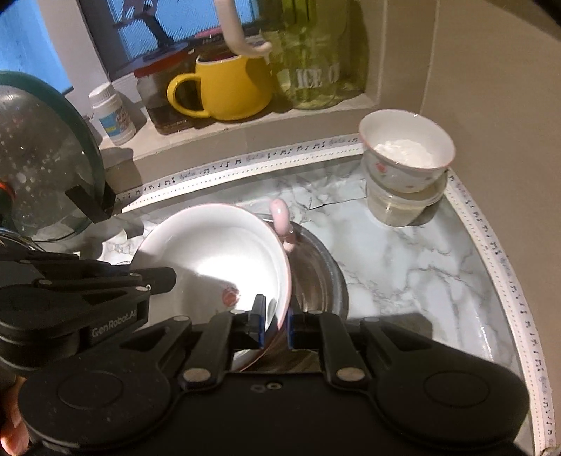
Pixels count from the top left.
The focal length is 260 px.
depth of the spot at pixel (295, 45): 8.8 inches
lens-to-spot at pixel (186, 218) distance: 6.7 inches
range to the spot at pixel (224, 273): 7.6 inches
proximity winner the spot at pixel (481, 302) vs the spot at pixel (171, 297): The spot at pixel (171, 297)
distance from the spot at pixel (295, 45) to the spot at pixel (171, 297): 10.8 inches
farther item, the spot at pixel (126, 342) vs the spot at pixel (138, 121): The spot at pixel (138, 121)
